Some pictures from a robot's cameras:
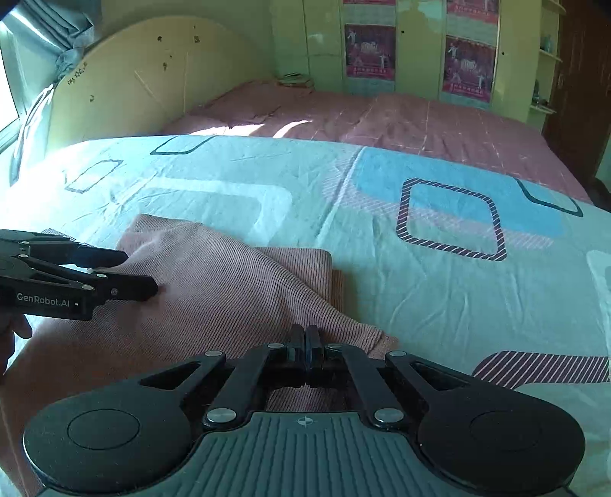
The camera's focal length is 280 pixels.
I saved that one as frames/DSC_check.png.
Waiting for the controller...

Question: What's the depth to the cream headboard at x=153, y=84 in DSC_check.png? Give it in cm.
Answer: 104.8

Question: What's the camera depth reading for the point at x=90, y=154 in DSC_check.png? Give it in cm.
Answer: 49.5

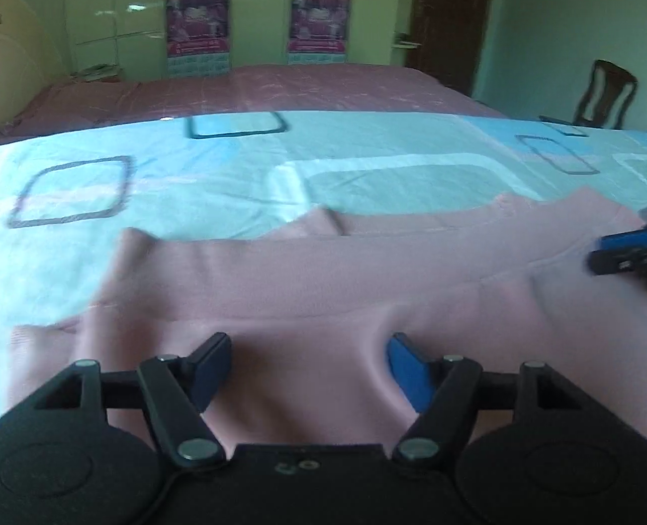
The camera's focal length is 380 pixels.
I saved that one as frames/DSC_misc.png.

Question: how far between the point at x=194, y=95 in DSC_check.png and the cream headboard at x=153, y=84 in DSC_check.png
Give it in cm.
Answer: 31.9

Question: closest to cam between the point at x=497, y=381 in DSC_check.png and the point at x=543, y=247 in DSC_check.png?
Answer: point at x=497, y=381 in DSC_check.png

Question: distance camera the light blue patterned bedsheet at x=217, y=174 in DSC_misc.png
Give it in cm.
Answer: 28.0

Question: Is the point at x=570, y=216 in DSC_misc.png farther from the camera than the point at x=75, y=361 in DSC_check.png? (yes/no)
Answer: yes

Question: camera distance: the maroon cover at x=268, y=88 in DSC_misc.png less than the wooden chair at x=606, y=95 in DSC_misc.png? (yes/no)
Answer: yes

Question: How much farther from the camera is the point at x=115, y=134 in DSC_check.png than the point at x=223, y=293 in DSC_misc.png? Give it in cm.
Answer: 78.8

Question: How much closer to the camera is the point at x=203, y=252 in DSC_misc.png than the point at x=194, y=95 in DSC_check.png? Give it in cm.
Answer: 113.7

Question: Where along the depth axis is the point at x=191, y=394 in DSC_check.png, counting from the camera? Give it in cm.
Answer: 6.3

